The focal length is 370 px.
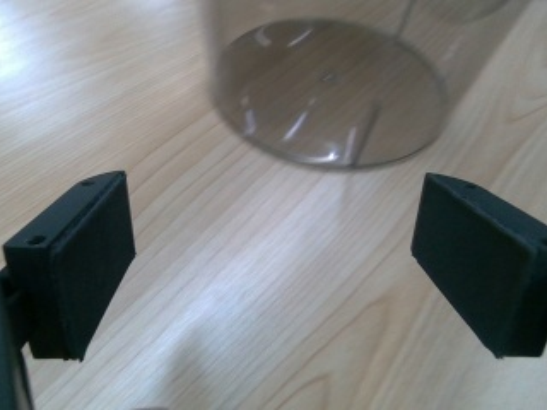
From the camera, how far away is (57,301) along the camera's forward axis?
0.066 meters

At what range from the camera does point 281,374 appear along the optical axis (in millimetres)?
131

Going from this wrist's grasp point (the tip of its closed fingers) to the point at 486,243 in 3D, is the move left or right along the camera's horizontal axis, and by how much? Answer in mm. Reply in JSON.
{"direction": "right", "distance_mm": 47}

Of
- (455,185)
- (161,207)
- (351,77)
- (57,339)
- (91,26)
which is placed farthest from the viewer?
(91,26)

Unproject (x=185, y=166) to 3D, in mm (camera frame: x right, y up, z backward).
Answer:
(-44, 19, -183)

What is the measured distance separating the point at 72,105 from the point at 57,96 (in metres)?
0.013

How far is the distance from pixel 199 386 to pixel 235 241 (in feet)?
0.192

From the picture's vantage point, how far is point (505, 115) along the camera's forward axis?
220 millimetres

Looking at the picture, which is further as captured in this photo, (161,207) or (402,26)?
(402,26)

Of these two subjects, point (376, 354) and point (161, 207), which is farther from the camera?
point (161, 207)

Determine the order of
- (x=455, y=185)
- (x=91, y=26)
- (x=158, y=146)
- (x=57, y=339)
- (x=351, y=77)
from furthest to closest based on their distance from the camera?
(x=91, y=26) → (x=351, y=77) → (x=158, y=146) → (x=455, y=185) → (x=57, y=339)

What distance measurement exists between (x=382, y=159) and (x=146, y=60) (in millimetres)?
158

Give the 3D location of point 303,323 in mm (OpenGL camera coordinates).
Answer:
(11, -45, -142)

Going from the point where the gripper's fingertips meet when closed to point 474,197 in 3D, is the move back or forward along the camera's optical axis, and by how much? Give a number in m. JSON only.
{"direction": "back", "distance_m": 0.018}

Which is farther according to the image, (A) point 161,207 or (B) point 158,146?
(B) point 158,146

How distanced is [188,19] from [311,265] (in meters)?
0.206

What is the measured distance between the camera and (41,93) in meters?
0.209

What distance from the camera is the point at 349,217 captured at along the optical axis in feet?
0.564

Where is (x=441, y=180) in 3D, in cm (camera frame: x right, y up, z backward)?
(4.4, 0.6, -9.9)

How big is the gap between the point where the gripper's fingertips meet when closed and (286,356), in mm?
66

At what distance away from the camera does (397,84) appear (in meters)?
0.230

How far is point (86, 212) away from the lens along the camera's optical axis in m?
0.078

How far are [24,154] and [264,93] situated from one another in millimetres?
133

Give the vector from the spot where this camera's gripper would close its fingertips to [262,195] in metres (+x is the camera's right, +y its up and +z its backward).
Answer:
(-0.004, 0.000, -0.068)

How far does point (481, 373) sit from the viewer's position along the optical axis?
137 millimetres

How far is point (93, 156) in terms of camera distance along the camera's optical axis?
0.184 m
